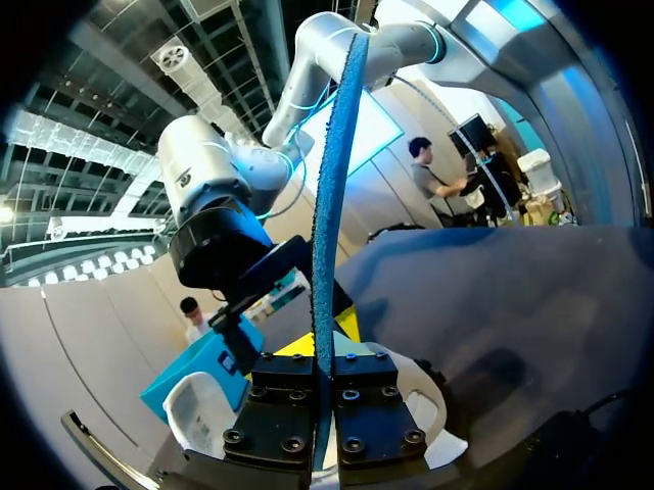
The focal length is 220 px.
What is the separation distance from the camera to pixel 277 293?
77.14 inches

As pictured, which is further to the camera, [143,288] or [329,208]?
[143,288]

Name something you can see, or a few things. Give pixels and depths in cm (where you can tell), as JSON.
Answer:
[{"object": "insole", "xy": [332, 204]}, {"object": "shoe", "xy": [195, 413], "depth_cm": 10.3}]

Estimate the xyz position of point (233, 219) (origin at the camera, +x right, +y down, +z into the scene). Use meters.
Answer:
(-0.068, -0.022, 0.148)

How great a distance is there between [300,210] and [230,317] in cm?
219.0

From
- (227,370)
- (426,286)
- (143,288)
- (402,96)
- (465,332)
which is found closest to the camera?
(465,332)

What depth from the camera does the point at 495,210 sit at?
156.4 centimetres

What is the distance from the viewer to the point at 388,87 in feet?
6.431

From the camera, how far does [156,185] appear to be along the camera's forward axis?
424.0 cm

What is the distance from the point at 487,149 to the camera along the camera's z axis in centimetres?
164.1

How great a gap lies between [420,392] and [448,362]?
12.2cm

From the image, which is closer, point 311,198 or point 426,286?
point 426,286

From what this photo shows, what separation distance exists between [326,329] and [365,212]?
7.233 feet

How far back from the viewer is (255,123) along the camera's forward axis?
525.4 centimetres

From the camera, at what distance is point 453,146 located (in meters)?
2.023

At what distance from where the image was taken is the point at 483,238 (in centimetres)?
33.2

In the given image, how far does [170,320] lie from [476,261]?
2.581 m

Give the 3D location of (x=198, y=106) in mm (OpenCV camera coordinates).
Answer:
(-3182, -3607, 3842)
